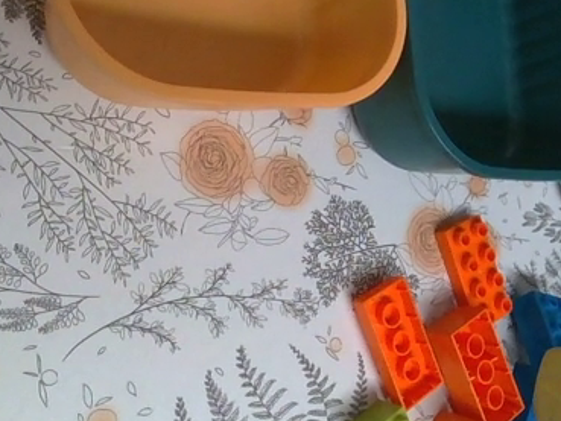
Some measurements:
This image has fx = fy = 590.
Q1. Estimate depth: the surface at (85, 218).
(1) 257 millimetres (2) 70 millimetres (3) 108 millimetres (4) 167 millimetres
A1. (1)

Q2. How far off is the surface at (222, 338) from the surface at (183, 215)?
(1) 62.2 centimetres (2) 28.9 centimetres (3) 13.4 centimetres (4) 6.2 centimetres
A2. (4)

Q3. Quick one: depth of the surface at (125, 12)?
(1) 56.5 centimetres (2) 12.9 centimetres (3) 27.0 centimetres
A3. (3)

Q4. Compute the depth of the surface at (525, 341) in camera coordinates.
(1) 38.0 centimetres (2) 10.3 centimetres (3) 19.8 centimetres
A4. (1)

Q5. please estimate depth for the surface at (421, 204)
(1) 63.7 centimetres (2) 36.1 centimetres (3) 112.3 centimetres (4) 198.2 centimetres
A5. (2)

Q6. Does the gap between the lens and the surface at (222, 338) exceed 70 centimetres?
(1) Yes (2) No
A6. (2)

